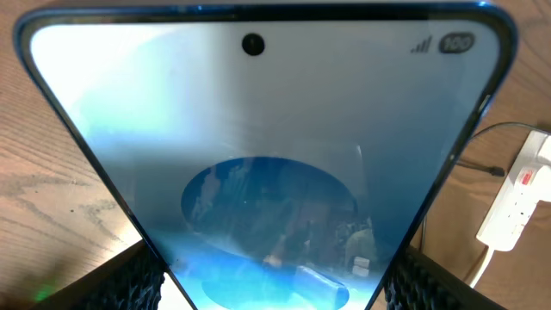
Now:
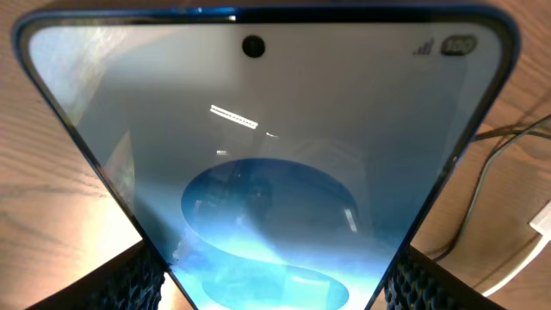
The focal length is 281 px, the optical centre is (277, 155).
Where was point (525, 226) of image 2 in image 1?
[474, 239]
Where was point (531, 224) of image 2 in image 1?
[477, 236]
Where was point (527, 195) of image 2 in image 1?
[466, 212]
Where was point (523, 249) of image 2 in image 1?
[478, 261]
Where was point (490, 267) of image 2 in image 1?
hidden
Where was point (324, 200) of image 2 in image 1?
moved
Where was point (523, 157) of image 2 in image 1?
[452, 181]
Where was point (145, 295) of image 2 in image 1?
on the gripper
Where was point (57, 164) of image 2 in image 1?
hidden
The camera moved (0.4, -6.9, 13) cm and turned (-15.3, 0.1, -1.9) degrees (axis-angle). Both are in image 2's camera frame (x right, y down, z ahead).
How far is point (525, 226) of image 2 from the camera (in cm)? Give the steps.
In image 1: (474, 239)
Lens distortion: small
Corrected for the turn = (474, 239) rotated by (15.3, -0.1, 1.9) degrees = (463, 168)
Shift in x = 463 − 525 = -62 px
Pixels from centre = 463 − 277 = 186 px
Depth = (focal length × move right − pixels from centre × move ahead) / shift = (281 × 0.4 − 186 × 13) / (-62) = (112.4 − 2418) / (-62) = -2305.6 / (-62) = 37.2 cm
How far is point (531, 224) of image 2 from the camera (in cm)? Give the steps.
In image 1: (477, 236)
Lens distortion: small
Corrected for the turn = (477, 236) rotated by (15.3, -0.1, 1.9) degrees = (466, 165)
Shift in x = 466 − 531 = -65 px
Pixels from centre = 466 − 277 = 189 px
Depth = (focal length × move right − pixels from centre × move ahead) / shift = (281 × 0.4 − 189 × 13) / (-65) = (112.4 − 2457) / (-65) = -2344.6 / (-65) = 36.1 cm
